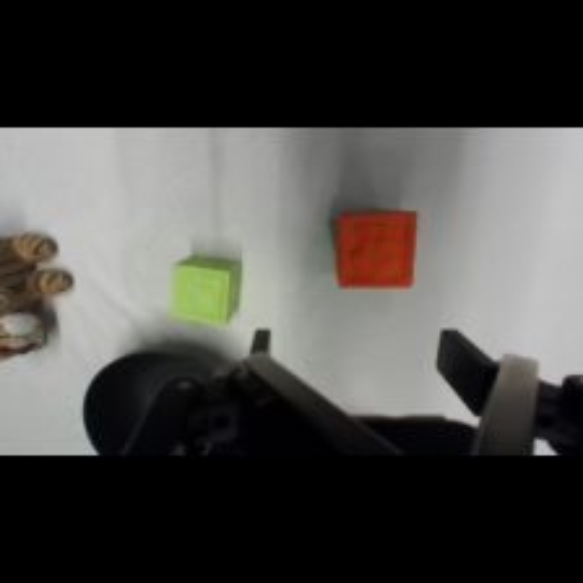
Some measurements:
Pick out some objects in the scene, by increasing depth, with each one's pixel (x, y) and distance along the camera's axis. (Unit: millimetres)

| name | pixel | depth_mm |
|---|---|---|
| red block | [373, 251] | 256 |
| green block | [204, 290] | 305 |
| brown striped plush toy | [22, 284] | 343 |

